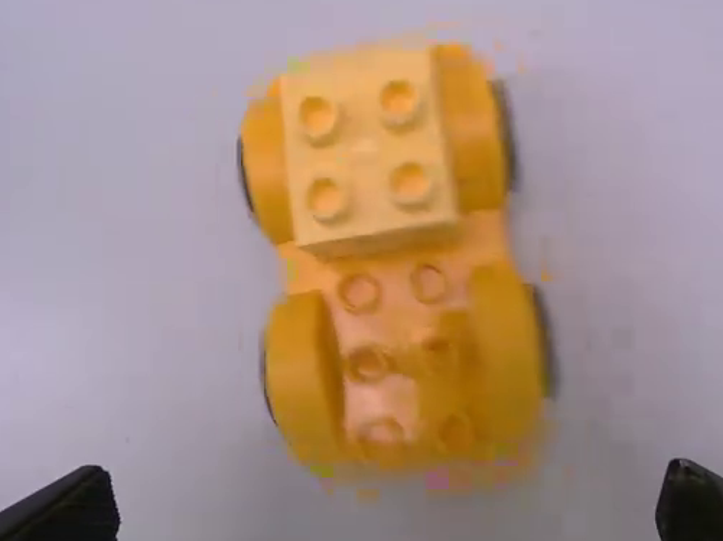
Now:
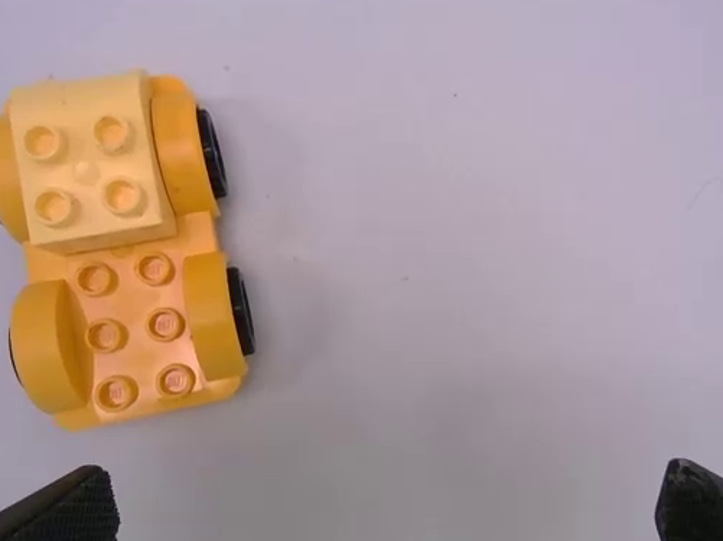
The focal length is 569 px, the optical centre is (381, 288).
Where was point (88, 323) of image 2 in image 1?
[349, 348]
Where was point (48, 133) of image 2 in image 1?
[324, 106]
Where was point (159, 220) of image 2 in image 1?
[450, 215]
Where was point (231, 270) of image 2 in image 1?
[527, 287]
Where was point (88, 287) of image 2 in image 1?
[350, 302]
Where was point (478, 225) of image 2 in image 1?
out of view
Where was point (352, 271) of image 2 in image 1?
[676, 295]
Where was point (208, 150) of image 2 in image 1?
[502, 131]
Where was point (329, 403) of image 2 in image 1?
[640, 474]
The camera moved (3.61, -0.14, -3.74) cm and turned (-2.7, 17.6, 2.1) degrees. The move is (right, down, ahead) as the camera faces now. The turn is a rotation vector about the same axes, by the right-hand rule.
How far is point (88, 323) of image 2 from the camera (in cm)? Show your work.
Match in image 1: (349, 348)
Lens distortion: small
With the camera's turn undone = (349, 348) rotated by (2.7, -17.6, -2.1) degrees = (167, 328)
Disparity in x = 167 - 88 = 79 px
Pixels from centre = 167 - 381 = -214 px
Depth = (focal length * move right - pixels from centre * move ahead) / disparity = (569 * 3.61 - (-214) * (-3.74)) / 79 = (2054.09 - 800.36) / 79 = 1253.73 / 79 = 15.9 cm
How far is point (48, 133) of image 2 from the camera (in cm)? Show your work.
Match in image 1: (324, 106)
Lens distortion: small
With the camera's turn undone = (324, 106) rotated by (2.7, -17.6, -2.1) degrees = (125, 64)
Disparity in x = 125 - 48 = 77 px
Pixels from centre = 125 - 381 = -256 px
Depth = (focal length * move right - pixels from centre * move ahead) / disparity = (569 * 3.61 - (-256) * (-3.74)) / 77 = (2054.09 - 957.44) / 77 = 1096.65 / 77 = 14.2 cm
